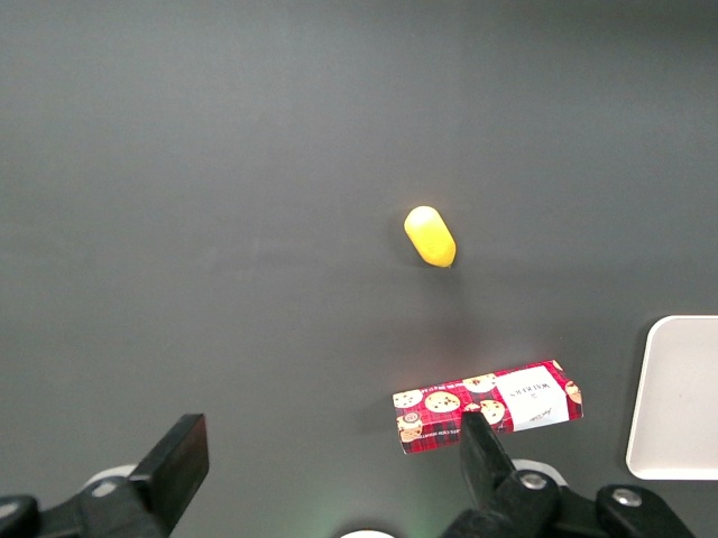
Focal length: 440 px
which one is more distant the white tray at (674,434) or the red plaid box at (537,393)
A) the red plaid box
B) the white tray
B
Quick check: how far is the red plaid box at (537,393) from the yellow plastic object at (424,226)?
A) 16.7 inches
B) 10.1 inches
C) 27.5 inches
B
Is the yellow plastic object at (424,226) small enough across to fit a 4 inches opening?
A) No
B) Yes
B
